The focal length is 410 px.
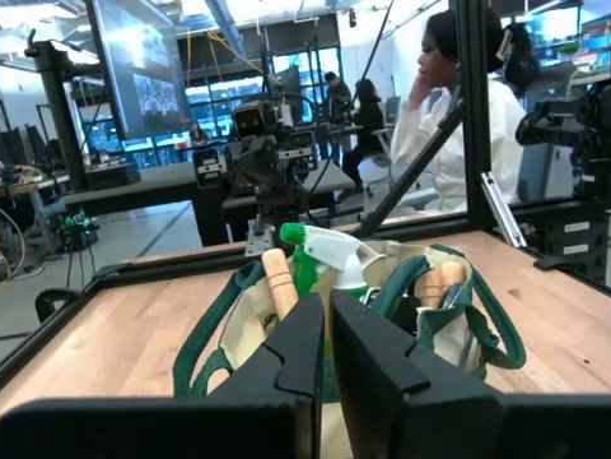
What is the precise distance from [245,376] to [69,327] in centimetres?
65.3

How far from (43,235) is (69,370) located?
14.956ft

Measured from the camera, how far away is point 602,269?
80.2cm

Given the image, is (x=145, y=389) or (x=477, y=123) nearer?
(x=145, y=389)

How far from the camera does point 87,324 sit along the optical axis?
1.975 feet

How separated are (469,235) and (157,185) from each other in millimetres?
760

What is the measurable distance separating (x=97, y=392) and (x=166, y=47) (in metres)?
1.227

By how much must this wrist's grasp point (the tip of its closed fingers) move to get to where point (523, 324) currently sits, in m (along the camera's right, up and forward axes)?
(0.230, -0.082, 0.342)

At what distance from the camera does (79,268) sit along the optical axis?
3688mm

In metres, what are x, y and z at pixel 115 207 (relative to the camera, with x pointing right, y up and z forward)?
(-0.508, 0.059, 1.071)

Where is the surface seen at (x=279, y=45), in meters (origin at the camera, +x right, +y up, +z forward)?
(-0.296, 2.047, 4.588)

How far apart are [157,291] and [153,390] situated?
0.299 metres

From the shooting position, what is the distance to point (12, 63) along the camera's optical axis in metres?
4.538

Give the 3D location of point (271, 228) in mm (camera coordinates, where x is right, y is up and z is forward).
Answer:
(-72, 1, 861)

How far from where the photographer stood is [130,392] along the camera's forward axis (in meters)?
0.424

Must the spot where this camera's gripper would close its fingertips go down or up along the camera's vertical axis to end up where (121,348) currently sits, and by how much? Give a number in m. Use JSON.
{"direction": "down", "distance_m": 0.135}

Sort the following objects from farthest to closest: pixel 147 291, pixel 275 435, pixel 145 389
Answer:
pixel 147 291, pixel 145 389, pixel 275 435

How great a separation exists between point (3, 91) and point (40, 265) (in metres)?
2.365

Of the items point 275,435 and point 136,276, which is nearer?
point 275,435

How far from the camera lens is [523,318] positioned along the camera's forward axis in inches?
18.23

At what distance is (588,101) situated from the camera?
0.731 m

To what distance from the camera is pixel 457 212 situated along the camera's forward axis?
2.670ft

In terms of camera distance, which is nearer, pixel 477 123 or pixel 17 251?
pixel 477 123

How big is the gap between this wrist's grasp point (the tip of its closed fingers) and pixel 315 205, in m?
0.963

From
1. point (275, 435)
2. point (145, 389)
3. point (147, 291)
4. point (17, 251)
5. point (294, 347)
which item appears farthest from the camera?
point (17, 251)

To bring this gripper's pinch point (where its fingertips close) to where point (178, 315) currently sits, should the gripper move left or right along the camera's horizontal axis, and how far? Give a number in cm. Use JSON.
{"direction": "left", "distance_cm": 18.9}

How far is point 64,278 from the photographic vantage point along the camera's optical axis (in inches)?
141.43
